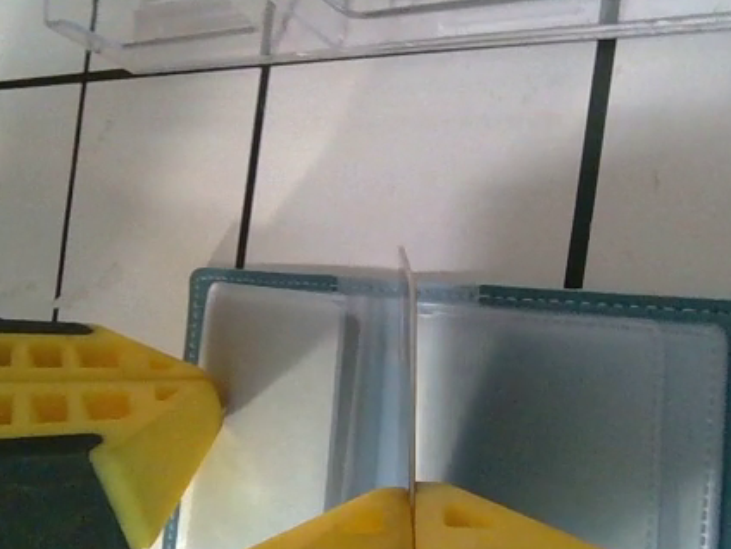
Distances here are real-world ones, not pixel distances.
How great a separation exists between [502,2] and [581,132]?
0.119 ft

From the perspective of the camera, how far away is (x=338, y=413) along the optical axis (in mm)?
159

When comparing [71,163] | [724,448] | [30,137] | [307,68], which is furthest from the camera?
[30,137]

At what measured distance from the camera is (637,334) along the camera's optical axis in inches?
4.71

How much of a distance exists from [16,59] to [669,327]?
28.7cm

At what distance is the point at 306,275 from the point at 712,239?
98 millimetres

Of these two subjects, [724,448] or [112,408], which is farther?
[112,408]

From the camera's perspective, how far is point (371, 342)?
0.156 m

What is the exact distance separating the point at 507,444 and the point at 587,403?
0.062ft

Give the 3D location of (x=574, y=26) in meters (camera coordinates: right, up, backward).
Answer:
(0.043, 0.051, -0.138)

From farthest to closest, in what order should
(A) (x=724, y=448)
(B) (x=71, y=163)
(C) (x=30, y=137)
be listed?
(C) (x=30, y=137) → (B) (x=71, y=163) → (A) (x=724, y=448)

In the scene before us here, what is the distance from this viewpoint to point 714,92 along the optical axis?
4.74 inches

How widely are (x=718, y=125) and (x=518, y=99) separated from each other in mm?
41

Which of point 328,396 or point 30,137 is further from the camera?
point 30,137

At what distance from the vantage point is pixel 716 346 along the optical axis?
4.40 inches

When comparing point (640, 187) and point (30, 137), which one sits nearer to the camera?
point (640, 187)

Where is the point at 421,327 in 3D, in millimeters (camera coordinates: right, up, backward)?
(13, -12, -150)

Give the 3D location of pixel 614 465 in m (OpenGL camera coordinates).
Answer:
(0.045, -0.034, -0.120)

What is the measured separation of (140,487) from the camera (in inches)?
6.00

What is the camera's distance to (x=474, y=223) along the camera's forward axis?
0.493ft

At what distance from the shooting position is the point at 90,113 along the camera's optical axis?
254 mm

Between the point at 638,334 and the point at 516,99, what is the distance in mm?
57

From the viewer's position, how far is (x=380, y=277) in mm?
163
